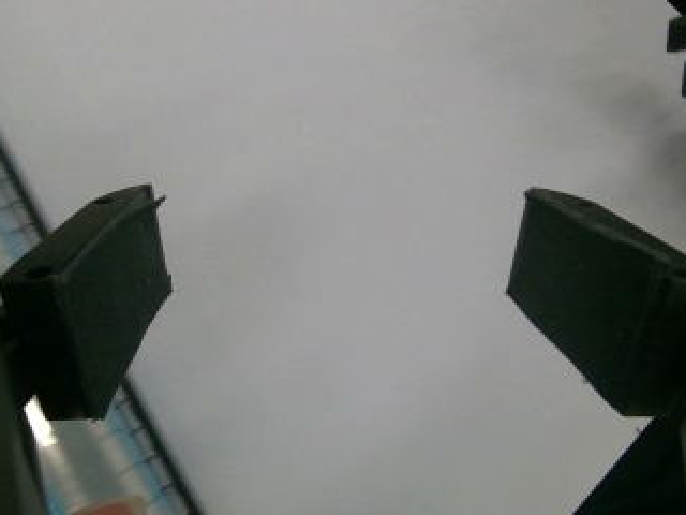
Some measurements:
In this image, which is closer: the spot at (52, 265) or the spot at (464, 312)?
1: the spot at (464, 312)
2: the spot at (52, 265)
2: the spot at (52, 265)

How far is the spot at (579, 466) beyond the spot at (138, 434) as seen from the camera?
1: 6.8 centimeters
2: 4.2 centimeters
1: 6.8 centimeters

Estimate how far from the lens the spot at (393, 316) is.
1: 16.4 centimeters
2: 7.2 centimeters
3: 10.9 centimeters
4: 24.8 centimeters
4: 24.8 centimeters

The spot at (138, 434) from the spot at (52, 265), distance?
1: 13.9 centimeters
2: 29.0 centimeters
1: 13.9 centimeters

